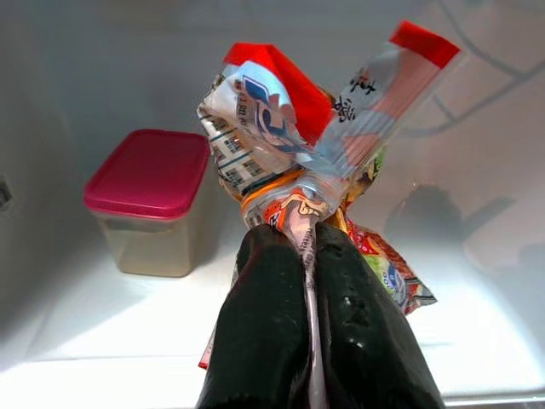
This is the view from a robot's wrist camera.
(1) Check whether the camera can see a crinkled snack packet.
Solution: Yes.
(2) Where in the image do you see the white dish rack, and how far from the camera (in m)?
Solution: I can't answer that: there isn't a white dish rack in the photo.
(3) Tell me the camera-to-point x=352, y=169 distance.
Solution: 0.092 metres.
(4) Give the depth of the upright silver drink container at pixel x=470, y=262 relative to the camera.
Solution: I don't see the upright silver drink container anywhere in the frame.
